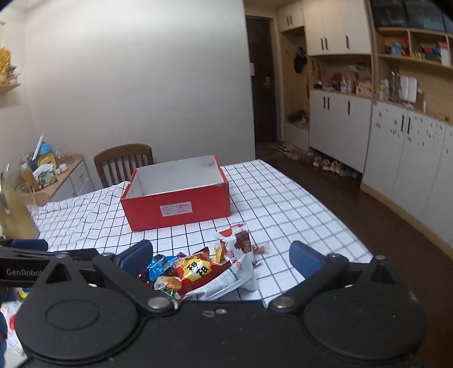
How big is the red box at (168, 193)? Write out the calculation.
True span ≈ 27.1 cm
Edges: (120, 202), (228, 184)
Span in the image = √((228 - 120)² + (202 - 184)²) = 109 px
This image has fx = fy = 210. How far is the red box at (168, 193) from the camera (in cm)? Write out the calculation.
Distance from the camera = focal length × true span / span in the image = 210 × 27.1 / 109 = 52.2 cm
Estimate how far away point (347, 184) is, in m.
2.048
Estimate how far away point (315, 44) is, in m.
1.843
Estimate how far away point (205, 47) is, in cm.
114.0
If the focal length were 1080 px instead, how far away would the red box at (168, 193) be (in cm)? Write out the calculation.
Distance from the camera = focal length × true span / span in the image = 1080 × 27.1 / 109 = 268.5 cm
